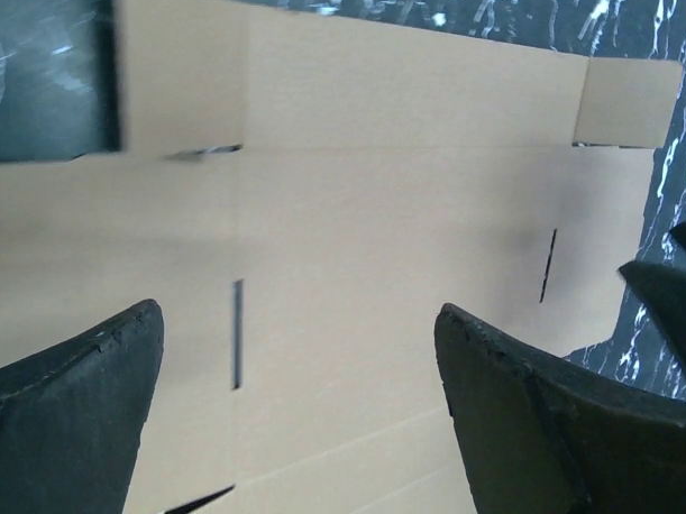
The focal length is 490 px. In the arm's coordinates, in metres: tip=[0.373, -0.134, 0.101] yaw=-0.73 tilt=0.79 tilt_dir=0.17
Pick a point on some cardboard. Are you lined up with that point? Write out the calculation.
Cardboard: at (406, 172)
Going straight down, the gripper lands at: (199, 243)
Gap right in the picture ≈ 0.120 m
Gap up in the picture ≈ 0.024 m
Picture right, in the arm's axes = (cos(yaw), sin(yaw)) = (cos(-0.73), sin(-0.73)) = (0.745, -0.667)
Picture up, in the arm's axes = (-sin(yaw), cos(yaw)) = (0.667, 0.745)
Move = gap right × picture right + gap up × picture up = 0.120 × (0.745, -0.667) + 0.024 × (0.667, 0.745) = (0.105, -0.062) m
Goal = tip + move = (0.373, -0.134) + (0.105, -0.062) = (0.478, -0.196) m
Distance to move = √(0.105² + (-0.062)²) = 0.122 m
Lined up (within 0.02 m)? 0.122 ≥ 0.02, so no
